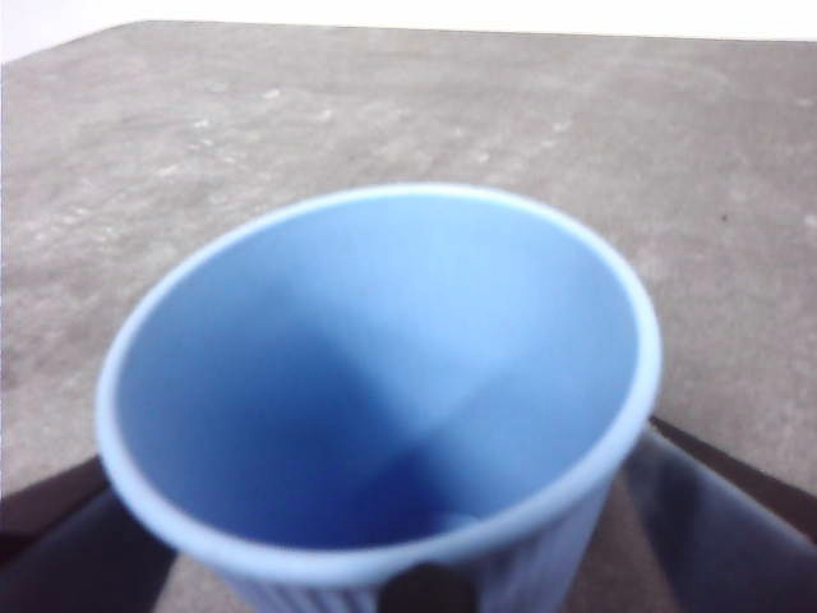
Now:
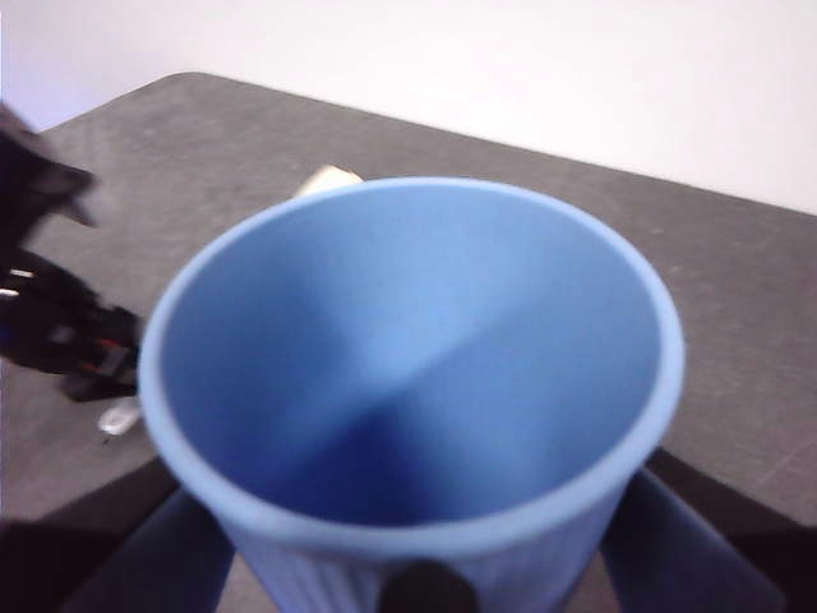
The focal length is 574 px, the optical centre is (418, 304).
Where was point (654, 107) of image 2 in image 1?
out of view
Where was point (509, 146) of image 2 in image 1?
[542, 32]
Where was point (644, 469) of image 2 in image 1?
on the gripper
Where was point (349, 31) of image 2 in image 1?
out of view
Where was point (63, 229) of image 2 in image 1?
out of view
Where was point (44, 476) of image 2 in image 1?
out of view
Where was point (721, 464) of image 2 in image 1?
out of view
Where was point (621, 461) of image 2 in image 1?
on the gripper
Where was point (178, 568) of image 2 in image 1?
on the gripper
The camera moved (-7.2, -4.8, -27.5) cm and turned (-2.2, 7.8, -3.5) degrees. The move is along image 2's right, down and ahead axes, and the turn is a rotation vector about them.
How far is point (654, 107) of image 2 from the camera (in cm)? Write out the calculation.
Same point in image 1: out of view, so can't triangulate
Depth by eye ≈ 70.8 cm
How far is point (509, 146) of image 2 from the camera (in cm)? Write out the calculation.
Same point in image 1: (542, 32)
Lens distortion: small
Without the rotation = (542, 32) rotated by (2.2, -7.8, 3.5) degrees = (481, 17)
Parallax in y = 17 − 146 = -129 px
Pixels from centre = 17 − 304 = -287 px
Depth = (focal length × move down − pixels from centre × move ahead) / parallax = (574 × (-4.8) − (-287) × (-27.5)) / (-129) = (-2755.2 − 7892.5) / (-129) = -10647.7 / (-129) = 82.5 cm
